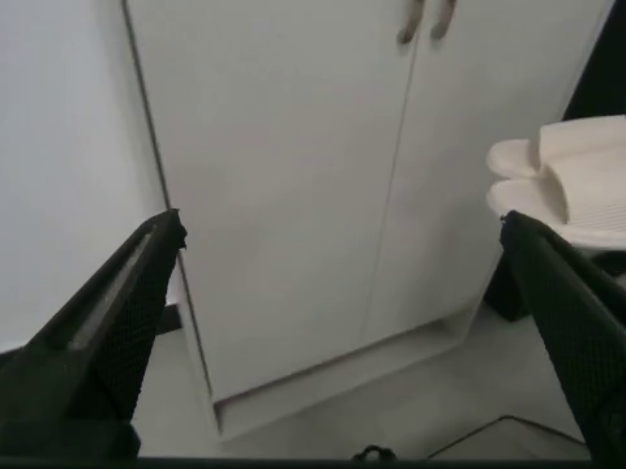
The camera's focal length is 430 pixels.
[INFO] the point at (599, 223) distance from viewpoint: 0.290 m
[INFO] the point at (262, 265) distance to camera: 0.468 m
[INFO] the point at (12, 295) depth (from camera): 0.655 m
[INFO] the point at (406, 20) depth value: 0.372 m
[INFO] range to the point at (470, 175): 0.542 m
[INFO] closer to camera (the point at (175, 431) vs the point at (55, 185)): the point at (55, 185)
